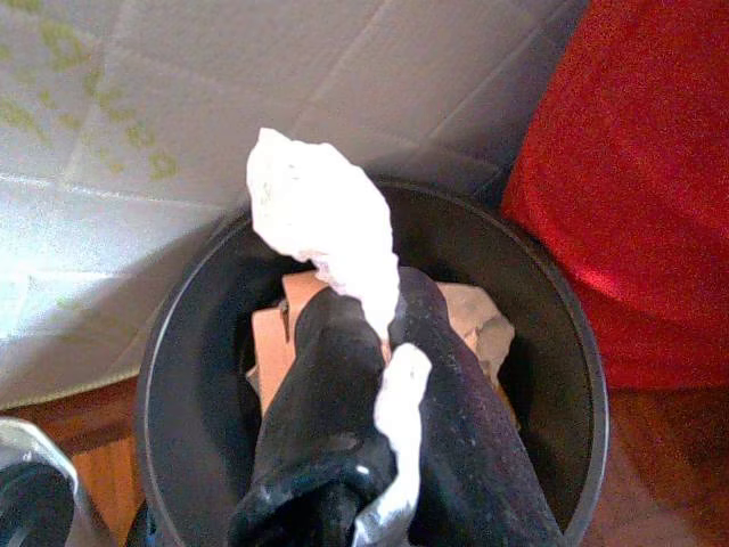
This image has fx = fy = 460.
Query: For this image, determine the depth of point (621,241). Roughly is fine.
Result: Its depth is about 0.27 m.
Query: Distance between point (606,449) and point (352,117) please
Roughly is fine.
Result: That's roughly 0.26 m.
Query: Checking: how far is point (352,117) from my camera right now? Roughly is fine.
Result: 0.31 m from the camera.
